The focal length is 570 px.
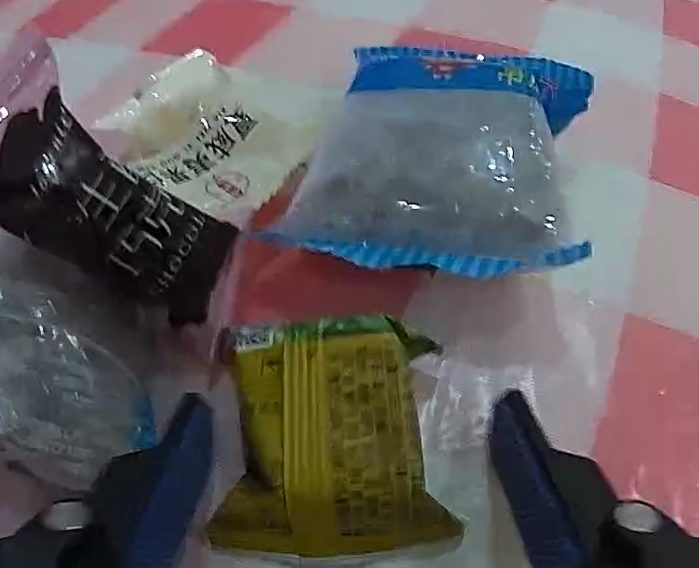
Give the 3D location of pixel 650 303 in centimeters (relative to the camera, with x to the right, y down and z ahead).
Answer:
(8.3, 0.6, 14.3)

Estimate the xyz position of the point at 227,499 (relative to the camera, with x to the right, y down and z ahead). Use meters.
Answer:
(-0.025, 0.045, 0.112)

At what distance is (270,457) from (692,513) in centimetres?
9.7

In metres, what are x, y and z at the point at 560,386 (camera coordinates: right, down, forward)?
(0.051, 0.025, 0.131)

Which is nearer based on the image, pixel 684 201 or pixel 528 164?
pixel 528 164

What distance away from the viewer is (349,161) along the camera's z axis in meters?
0.142

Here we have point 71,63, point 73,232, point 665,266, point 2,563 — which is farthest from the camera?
point 71,63

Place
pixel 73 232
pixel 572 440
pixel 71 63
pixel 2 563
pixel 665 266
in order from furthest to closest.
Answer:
1. pixel 71 63
2. pixel 665 266
3. pixel 572 440
4. pixel 73 232
5. pixel 2 563

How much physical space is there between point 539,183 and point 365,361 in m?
0.060

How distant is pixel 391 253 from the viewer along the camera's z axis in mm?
133

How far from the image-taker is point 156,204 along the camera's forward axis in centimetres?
10.9

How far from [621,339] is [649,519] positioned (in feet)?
0.237

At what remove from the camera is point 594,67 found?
209 millimetres

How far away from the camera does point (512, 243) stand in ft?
0.415

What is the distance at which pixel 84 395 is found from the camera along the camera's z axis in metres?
0.103

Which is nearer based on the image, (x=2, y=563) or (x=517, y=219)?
(x=2, y=563)

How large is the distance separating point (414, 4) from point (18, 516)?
0.837 ft

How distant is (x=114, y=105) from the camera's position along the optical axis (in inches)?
8.35

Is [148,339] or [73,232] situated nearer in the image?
[73,232]

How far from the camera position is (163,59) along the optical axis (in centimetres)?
23.1

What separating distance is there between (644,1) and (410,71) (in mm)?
188

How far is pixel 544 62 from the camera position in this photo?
0.509ft

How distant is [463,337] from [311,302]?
0.040 metres
